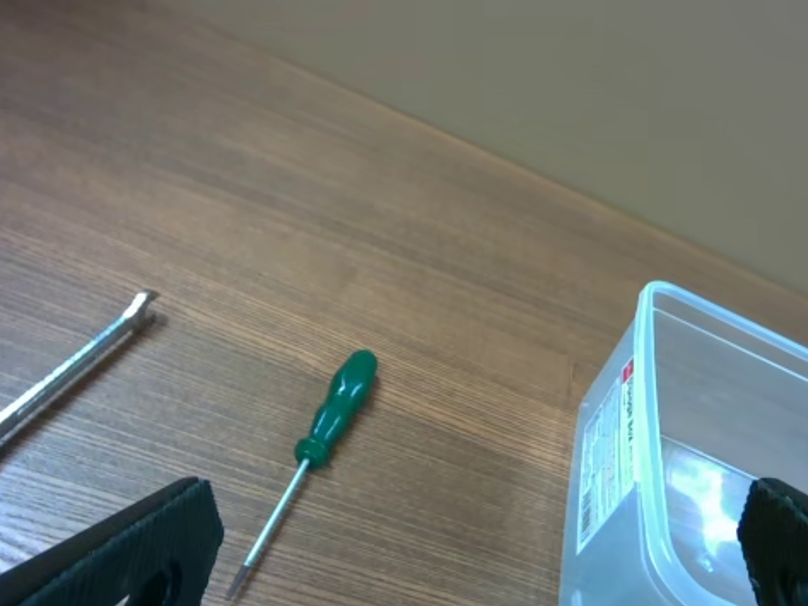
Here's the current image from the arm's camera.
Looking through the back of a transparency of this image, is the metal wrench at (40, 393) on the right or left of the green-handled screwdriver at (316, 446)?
right
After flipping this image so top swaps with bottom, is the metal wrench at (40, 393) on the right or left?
left
